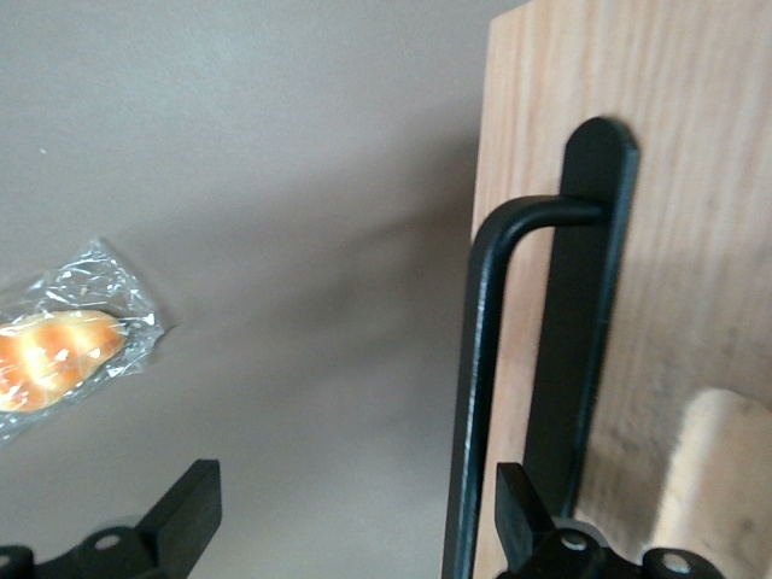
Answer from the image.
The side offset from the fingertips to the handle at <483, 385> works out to 4 centimeters to the right.
